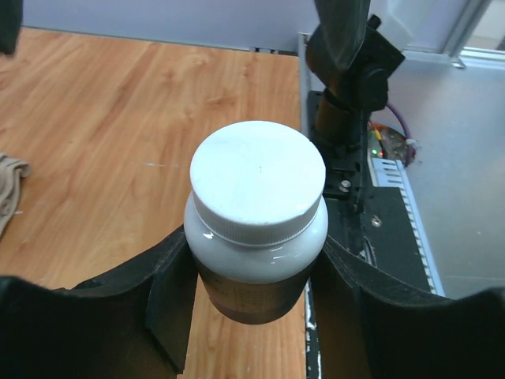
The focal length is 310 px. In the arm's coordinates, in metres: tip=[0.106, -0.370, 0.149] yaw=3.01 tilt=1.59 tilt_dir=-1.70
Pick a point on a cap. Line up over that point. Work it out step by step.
Cap: at (258, 173)
Where the gripper would land: (255, 230)
Gap right in the image ≈ -0.001 m
Gap up in the image ≈ -0.025 m (as if seen from straight overhead; perspective puts the point's pixel above the landing spot)
Image right, in the arm's axes = (cos(yaw), sin(yaw)) = (cos(3.01), sin(3.01)) = (-0.991, 0.131)
Image up, in the arm's axes = (-sin(yaw), cos(yaw)) = (-0.131, -0.991)
Move = gap right · image right + gap up · image up = -0.001 · (-0.991, 0.131) + (-0.025) · (-0.131, -0.991) = (0.004, 0.025) m
Goal = tip + move = (0.106, -0.370) + (0.004, 0.025) = (0.110, -0.345) m
Length of the move = √(0.004² + 0.025²) = 0.025 m
Lined up before the move (within 0.02 m)? 0.025 ≥ 0.02, so no
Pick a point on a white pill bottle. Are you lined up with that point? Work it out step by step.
White pill bottle: at (256, 213)
Where the gripper would land: (255, 230)
Gap right in the image ≈ -0.001 m
Gap up in the image ≈ -0.037 m (as if seen from straight overhead; perspective puts the point's pixel above the landing spot)
Image right, in the arm's axes = (cos(yaw), sin(yaw)) = (cos(3.01), sin(3.01)) = (-0.991, 0.131)
Image up, in the arm's axes = (-sin(yaw), cos(yaw)) = (-0.131, -0.991)
Move = gap right · image right + gap up · image up = -0.001 · (-0.991, 0.131) + (-0.037) · (-0.131, -0.991) = (0.006, 0.037) m
Goal = tip + move = (0.106, -0.370) + (0.006, 0.037) = (0.112, -0.333) m
Length of the move = √(0.006² + 0.037²) = 0.037 m
Lined up (within 0.02 m)? 0.037 ≥ 0.02, so no
